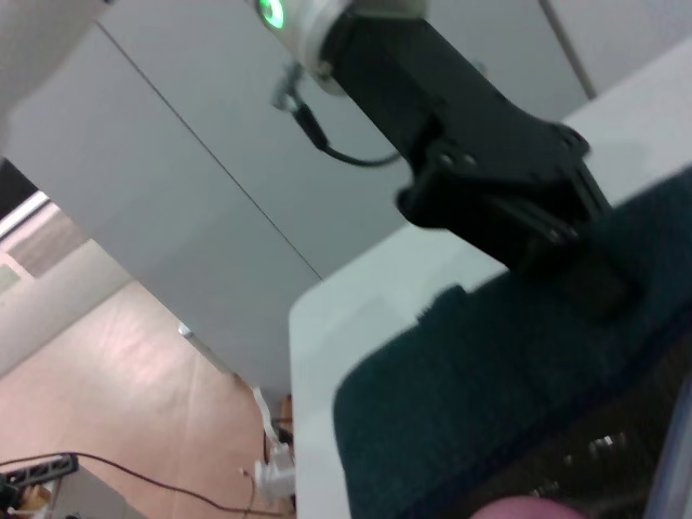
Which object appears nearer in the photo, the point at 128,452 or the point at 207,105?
the point at 207,105

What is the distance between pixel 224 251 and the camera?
1560 mm

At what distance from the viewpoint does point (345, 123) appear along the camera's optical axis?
1409mm

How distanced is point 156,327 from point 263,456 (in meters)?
1.22

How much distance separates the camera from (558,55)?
1.36 metres

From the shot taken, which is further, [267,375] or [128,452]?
[128,452]

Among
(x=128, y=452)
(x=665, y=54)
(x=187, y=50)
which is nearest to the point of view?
(x=665, y=54)

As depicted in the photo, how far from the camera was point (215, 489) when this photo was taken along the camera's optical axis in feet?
5.92

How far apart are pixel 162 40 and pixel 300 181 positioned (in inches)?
15.80

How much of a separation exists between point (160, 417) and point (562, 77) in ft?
5.48

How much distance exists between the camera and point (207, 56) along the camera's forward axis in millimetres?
1313

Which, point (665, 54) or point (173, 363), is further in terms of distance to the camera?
point (173, 363)

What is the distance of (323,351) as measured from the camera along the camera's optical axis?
0.61m

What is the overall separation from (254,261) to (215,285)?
0.12 m

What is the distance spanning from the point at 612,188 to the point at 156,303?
108.39 inches

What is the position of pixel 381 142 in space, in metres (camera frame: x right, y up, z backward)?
(0.062, 0.263, -1.438)

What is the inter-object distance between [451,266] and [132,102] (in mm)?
988

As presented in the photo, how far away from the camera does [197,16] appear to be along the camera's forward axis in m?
1.27

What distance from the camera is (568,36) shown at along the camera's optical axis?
4.361 ft

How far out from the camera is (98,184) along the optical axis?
4.739 ft

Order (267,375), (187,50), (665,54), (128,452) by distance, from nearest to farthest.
(665,54), (187,50), (267,375), (128,452)

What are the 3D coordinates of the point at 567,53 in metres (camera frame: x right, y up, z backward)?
(0.439, 0.427, -1.355)

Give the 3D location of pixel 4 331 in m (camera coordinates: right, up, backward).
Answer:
(-2.101, -0.421, -3.990)
